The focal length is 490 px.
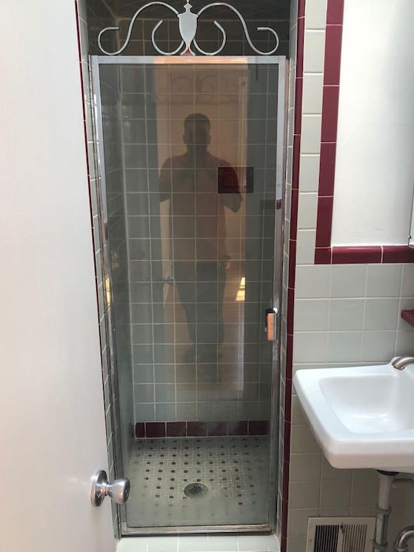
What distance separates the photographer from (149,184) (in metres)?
2.25

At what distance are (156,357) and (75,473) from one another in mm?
1636

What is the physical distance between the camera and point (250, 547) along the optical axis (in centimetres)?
193

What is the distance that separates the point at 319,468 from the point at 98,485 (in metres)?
1.12

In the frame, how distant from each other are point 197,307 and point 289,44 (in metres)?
1.23

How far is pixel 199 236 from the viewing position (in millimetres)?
2301

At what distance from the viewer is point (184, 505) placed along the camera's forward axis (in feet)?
7.03

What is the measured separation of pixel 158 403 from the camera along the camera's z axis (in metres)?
2.49

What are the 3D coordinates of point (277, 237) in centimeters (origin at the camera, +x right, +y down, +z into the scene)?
(26, -14, 183)

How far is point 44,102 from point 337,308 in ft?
4.16

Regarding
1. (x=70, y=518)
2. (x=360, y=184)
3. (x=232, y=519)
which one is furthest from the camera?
(x=232, y=519)

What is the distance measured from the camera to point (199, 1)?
1.91 m

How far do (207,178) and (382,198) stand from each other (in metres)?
0.80

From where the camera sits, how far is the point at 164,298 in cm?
240

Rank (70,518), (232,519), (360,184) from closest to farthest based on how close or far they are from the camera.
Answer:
(70,518) → (360,184) → (232,519)

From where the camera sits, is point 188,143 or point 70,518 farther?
point 188,143

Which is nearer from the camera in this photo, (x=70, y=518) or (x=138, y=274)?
(x=70, y=518)

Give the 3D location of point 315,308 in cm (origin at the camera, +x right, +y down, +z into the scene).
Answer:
(38, 11, 171)

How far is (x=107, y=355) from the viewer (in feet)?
6.35

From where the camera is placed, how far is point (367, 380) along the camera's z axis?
167cm

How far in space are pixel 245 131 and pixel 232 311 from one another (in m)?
0.84

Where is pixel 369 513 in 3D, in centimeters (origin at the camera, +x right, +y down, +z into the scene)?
(63, 91, 186)

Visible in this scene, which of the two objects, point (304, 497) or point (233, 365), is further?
point (233, 365)
